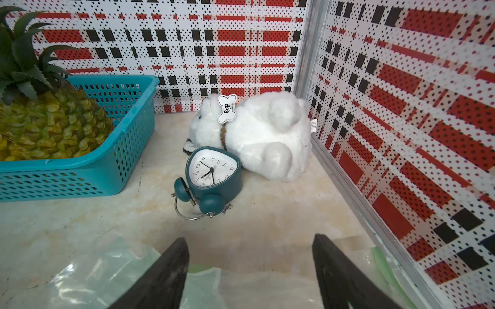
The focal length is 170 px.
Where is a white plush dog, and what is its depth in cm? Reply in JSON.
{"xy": [267, 134], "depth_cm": 27.2}
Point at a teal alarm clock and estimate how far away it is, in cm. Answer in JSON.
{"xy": [212, 171], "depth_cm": 27.1}
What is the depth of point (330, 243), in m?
0.08
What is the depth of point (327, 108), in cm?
44.8
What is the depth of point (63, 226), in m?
0.25
